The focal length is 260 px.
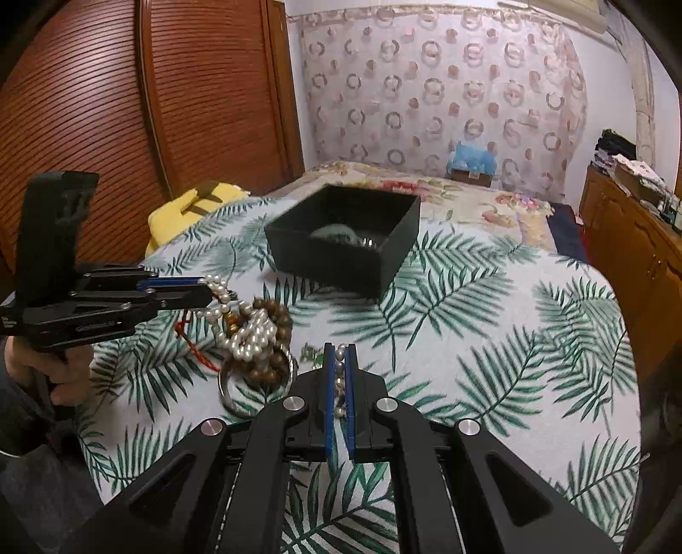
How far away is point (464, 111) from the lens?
145.1cm

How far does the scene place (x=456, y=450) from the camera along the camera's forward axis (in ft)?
0.198

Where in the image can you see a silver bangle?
(230, 394)

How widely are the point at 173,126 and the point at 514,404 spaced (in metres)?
1.140

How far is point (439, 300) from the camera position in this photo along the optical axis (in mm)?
230

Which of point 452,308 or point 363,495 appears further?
point 452,308

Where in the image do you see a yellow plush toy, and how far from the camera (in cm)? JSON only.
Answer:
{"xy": [192, 209], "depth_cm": 67.6}

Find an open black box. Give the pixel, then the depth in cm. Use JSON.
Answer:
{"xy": [333, 264], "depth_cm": 23.7}

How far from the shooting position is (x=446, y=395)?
0.530ft

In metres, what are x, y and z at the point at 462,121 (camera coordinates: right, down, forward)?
(0.910, -1.233, 1.512)

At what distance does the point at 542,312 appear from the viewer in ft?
0.657

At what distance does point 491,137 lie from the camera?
1477 mm

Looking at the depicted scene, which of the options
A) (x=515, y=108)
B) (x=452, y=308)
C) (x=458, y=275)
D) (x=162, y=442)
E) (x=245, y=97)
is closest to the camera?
(x=162, y=442)

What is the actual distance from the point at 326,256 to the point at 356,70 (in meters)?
2.135

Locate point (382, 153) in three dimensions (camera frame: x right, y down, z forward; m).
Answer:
(0.352, -1.105, 1.945)

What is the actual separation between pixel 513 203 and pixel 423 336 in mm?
1198

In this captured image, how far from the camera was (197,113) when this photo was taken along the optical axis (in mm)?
755

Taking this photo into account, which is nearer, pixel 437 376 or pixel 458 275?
pixel 437 376

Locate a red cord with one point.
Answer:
(199,356)

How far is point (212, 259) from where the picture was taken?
32.9 centimetres

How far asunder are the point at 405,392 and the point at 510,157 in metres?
2.069
